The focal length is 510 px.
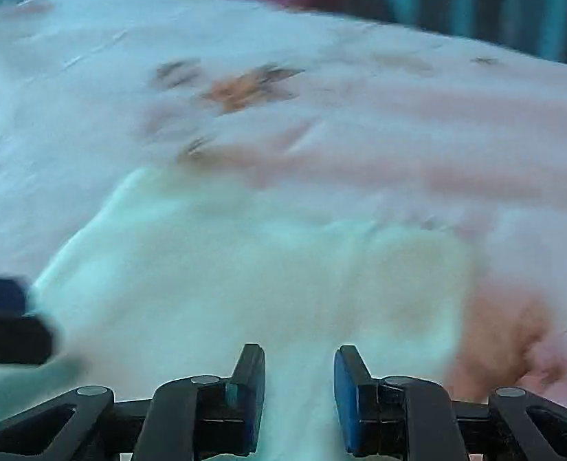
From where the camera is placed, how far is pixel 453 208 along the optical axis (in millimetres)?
270

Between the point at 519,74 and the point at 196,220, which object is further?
the point at 519,74

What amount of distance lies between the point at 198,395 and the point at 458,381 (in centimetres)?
14.2

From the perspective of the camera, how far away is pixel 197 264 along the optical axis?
0.220 m

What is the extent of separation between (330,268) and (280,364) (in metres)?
0.052

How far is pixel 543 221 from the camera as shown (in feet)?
0.838

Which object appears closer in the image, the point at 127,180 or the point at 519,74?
the point at 127,180

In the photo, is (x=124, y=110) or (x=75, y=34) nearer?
(x=124, y=110)

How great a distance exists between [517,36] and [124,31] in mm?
1215

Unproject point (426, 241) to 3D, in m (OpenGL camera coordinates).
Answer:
(0.065, -0.005, -0.229)

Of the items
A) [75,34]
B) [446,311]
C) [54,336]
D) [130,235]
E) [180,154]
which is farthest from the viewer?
[75,34]

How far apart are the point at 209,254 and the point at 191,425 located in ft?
0.472

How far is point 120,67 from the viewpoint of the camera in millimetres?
425

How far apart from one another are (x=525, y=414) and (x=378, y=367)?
10.4cm

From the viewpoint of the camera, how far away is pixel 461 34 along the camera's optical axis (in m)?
1.375

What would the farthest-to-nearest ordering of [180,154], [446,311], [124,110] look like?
[124,110] → [180,154] → [446,311]

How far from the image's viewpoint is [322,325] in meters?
0.194

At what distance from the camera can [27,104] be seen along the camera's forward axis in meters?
0.409

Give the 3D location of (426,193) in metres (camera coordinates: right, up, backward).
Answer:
(0.080, 0.021, -0.280)

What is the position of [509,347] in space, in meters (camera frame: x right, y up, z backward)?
(0.100, -0.051, -0.208)

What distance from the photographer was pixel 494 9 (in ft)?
4.215

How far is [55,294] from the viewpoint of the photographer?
214 mm

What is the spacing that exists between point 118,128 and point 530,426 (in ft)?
1.132
